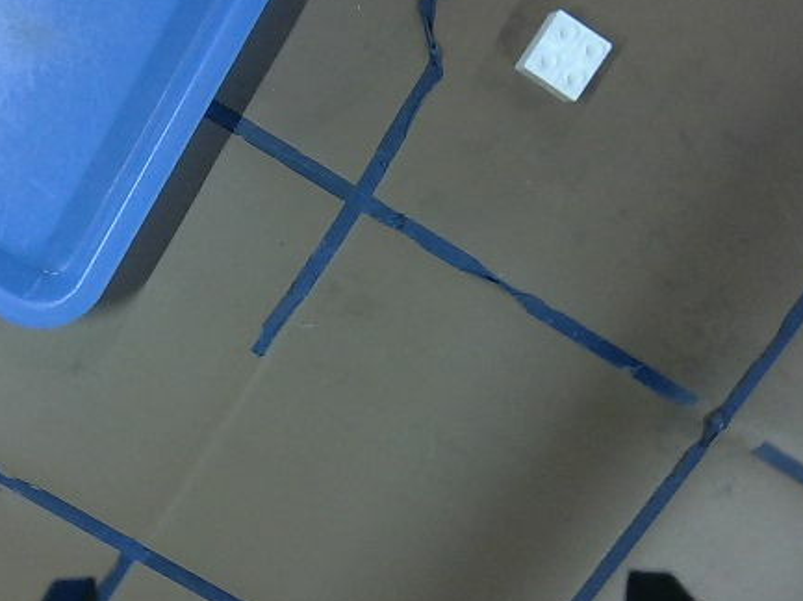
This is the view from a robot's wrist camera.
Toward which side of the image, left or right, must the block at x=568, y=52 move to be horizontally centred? Left.
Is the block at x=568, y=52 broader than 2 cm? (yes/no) Yes.
